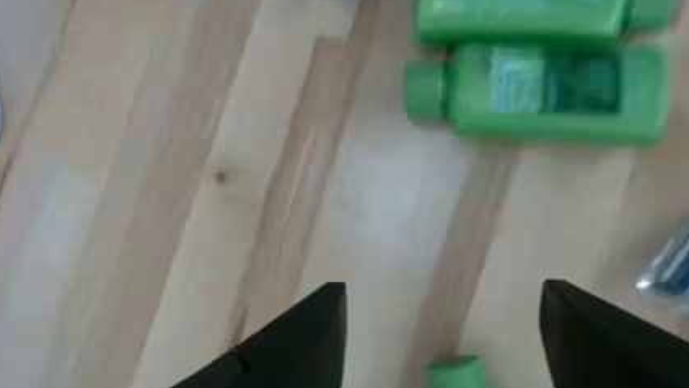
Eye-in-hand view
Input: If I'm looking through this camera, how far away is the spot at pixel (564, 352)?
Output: ~9.0cm
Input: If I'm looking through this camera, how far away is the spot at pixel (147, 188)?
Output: ~25.2cm
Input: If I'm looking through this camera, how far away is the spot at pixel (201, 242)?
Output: ~24.4cm
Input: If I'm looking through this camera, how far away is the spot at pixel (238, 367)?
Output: ~7.0cm
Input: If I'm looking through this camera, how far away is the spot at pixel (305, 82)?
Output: ~24.0cm
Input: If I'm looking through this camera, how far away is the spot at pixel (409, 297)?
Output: ~22.0cm
